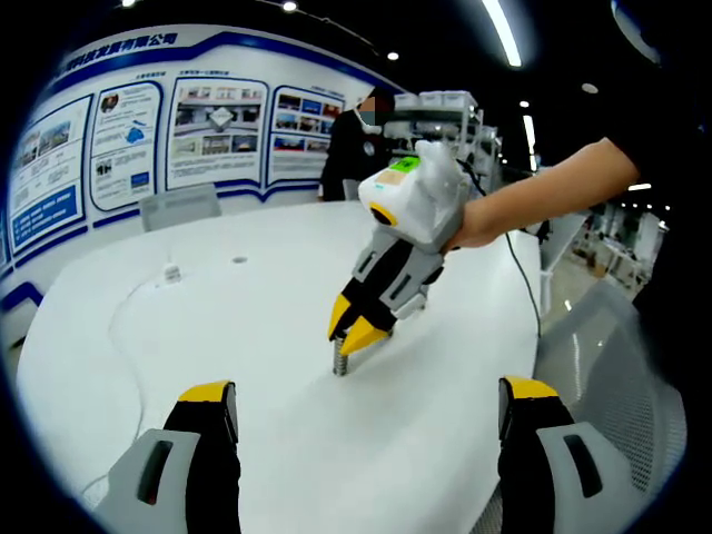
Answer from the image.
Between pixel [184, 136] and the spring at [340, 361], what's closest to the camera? spring at [340, 361]
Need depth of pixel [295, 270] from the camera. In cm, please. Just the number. 48.5
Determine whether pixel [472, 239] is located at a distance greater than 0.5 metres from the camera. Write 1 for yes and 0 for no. 0
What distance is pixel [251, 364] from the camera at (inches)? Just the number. 9.6
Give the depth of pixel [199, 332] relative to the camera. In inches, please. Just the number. 10.7
